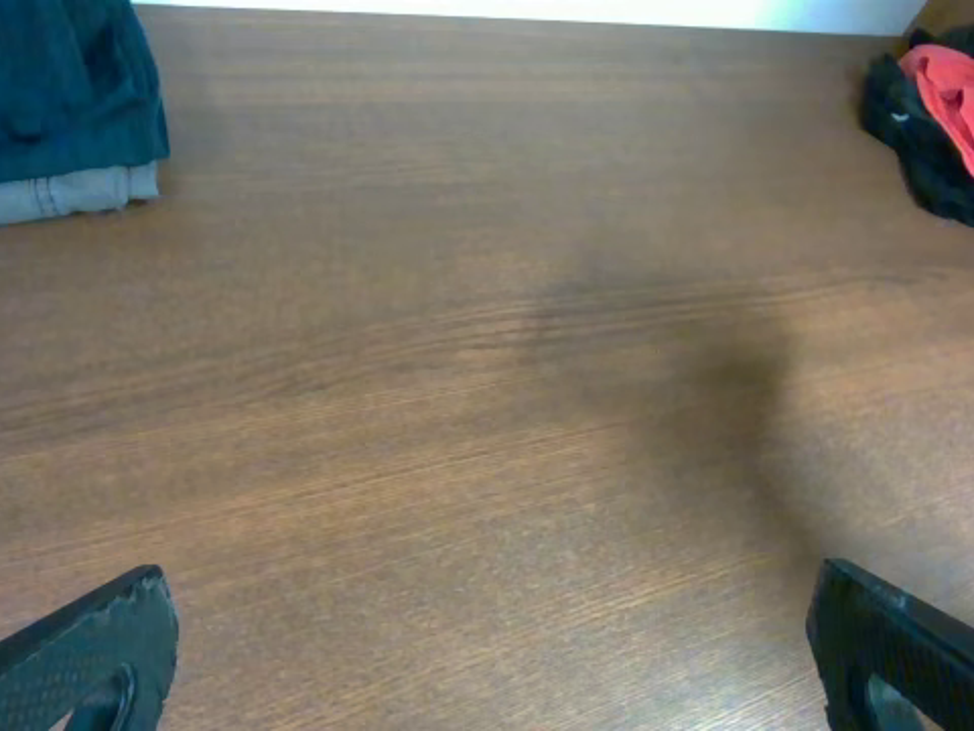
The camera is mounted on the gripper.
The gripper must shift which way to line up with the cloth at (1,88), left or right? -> left
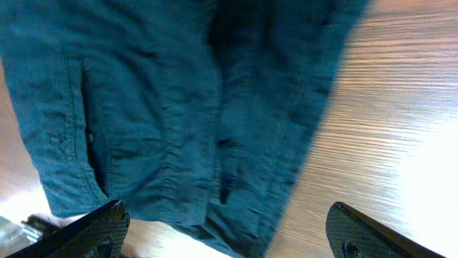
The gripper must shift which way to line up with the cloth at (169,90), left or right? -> left
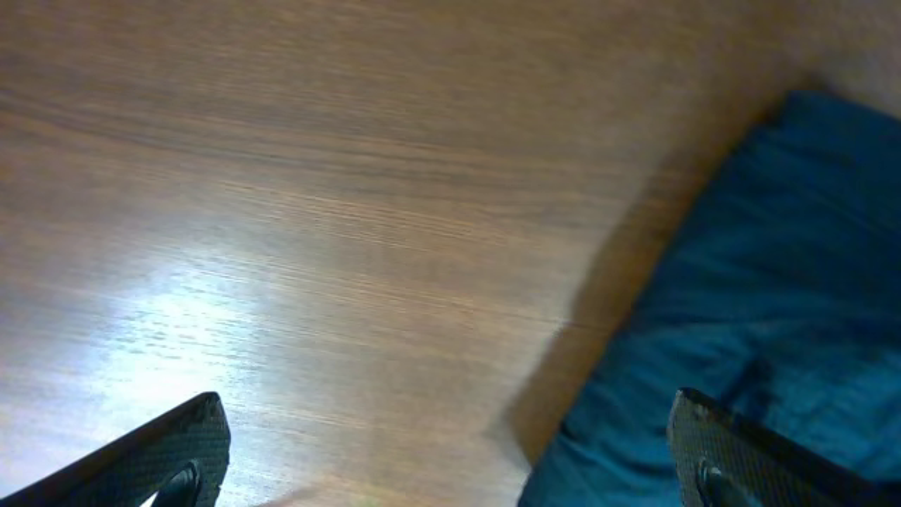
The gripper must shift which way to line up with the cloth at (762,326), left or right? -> right
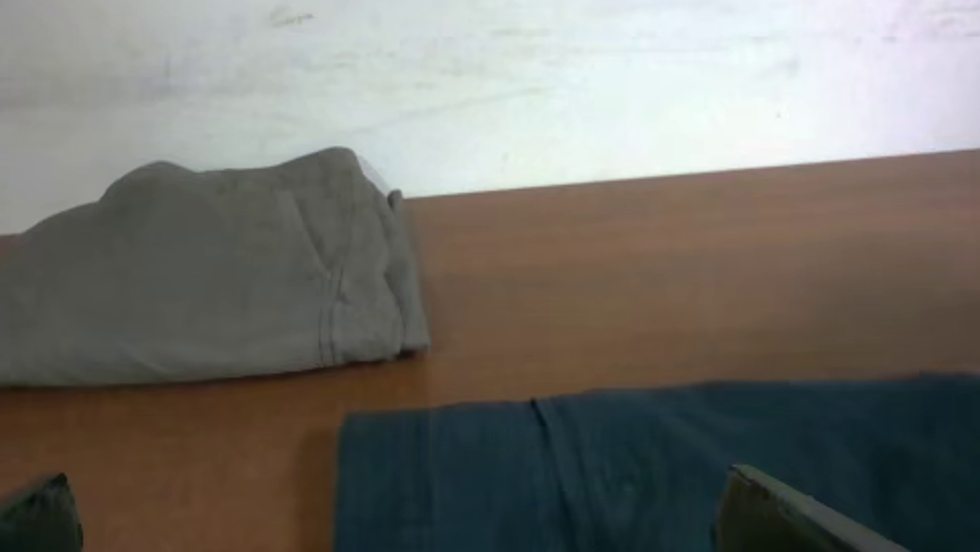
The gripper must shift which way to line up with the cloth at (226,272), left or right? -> left
